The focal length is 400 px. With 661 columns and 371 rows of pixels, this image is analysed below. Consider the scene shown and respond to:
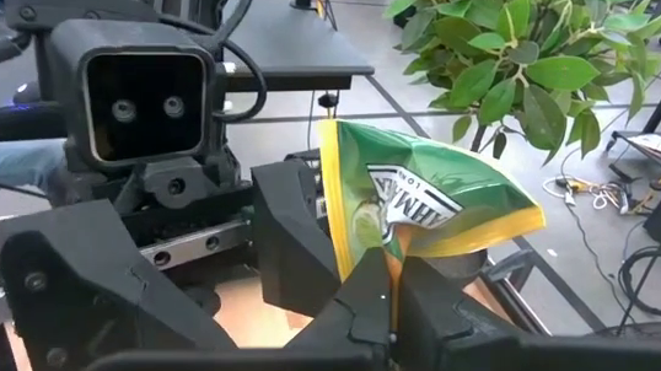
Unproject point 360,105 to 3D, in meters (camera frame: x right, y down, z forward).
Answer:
(0.237, -0.620, 3.093)

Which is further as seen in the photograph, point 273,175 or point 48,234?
point 273,175

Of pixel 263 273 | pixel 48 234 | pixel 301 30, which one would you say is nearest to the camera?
pixel 48 234

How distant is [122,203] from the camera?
15.1 cm

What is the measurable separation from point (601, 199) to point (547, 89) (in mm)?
2483

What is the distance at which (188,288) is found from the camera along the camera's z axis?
16.9 centimetres

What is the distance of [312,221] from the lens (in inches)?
5.91

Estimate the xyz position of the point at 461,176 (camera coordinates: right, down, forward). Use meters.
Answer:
(0.031, -0.002, 0.094)

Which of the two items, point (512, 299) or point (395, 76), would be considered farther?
point (395, 76)

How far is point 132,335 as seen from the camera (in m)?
0.109

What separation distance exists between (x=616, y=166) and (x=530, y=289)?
4.912ft

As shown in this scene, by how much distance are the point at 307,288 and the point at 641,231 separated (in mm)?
2585

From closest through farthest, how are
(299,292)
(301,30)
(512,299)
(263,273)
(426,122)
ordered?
(299,292)
(263,273)
(512,299)
(301,30)
(426,122)

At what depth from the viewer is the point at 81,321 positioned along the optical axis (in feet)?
0.397

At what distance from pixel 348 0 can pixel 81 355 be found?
235.60 inches

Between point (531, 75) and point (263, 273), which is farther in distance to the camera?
point (531, 75)

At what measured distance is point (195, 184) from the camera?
0.161m

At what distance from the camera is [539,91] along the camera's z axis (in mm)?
294

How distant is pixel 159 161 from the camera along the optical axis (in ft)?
0.528

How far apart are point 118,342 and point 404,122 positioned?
2.905 meters

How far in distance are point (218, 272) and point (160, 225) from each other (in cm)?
3.3

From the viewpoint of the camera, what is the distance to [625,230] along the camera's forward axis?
2.074m

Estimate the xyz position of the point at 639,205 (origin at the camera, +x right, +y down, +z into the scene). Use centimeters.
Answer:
(179.0, 11.6, 220.0)
